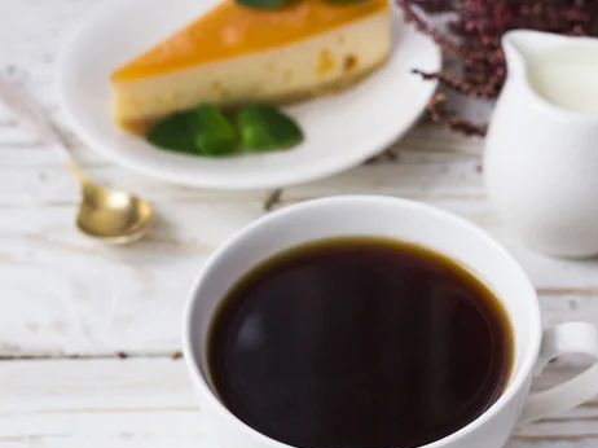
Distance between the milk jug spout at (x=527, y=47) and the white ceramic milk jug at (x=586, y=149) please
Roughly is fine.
0.05 m.
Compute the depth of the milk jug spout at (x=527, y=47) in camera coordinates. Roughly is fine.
0.47 m.
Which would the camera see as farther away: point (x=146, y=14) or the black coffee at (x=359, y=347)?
Point (x=146, y=14).
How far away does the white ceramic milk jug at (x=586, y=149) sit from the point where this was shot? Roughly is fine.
0.45 m.
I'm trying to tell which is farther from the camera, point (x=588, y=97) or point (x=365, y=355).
Point (x=588, y=97).
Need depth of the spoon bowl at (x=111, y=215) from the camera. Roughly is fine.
0.50 m.
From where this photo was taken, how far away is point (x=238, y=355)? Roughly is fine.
0.40 m.
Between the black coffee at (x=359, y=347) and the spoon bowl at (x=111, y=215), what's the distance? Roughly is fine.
0.13 m.
